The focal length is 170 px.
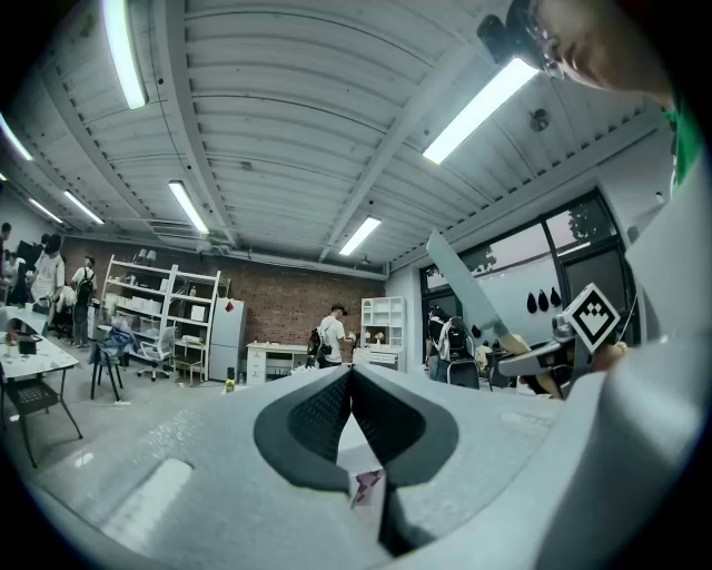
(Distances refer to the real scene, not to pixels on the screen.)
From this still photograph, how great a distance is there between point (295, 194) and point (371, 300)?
2852 millimetres

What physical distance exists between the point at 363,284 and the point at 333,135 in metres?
3.614

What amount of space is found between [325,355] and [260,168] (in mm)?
2565

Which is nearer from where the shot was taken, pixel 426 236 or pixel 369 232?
pixel 369 232

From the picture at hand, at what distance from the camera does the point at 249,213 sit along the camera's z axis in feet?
8.260

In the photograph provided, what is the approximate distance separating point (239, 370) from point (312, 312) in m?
1.992

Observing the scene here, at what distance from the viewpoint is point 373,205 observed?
2.387 m

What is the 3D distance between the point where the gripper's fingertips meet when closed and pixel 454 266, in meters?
0.222

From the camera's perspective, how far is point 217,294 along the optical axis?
8.987 ft

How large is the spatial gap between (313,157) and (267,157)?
541 millimetres

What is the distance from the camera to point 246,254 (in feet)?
10.701

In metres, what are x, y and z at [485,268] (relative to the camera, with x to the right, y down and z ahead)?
(2.415, -0.247, 2.594)

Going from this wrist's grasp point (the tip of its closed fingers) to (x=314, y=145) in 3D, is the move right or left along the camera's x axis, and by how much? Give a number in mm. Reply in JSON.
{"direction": "left", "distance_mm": 407}

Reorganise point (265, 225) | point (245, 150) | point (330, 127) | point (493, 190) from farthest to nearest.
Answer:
point (265, 225) > point (493, 190) > point (245, 150) > point (330, 127)

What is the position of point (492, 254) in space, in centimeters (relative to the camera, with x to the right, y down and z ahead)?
(248.8, -50.0, 248.1)

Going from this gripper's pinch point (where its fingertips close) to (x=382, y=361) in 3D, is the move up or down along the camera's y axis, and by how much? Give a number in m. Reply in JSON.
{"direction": "down", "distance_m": 1.424}

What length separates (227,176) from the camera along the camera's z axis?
5.659 feet

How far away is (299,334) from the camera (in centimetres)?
369.0

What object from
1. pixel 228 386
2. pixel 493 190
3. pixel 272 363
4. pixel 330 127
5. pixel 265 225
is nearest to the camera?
pixel 228 386

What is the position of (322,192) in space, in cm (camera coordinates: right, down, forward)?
(-41.7, -124.7, 214.3)

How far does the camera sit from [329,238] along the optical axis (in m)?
3.081

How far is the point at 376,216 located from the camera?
263.4 centimetres

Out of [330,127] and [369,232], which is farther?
[369,232]

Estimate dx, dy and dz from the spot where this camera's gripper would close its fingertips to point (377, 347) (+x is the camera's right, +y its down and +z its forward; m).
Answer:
(0.560, 1.420, 3.515)

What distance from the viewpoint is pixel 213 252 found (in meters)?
3.208

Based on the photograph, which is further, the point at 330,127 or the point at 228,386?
the point at 330,127

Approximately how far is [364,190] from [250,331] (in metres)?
3.505
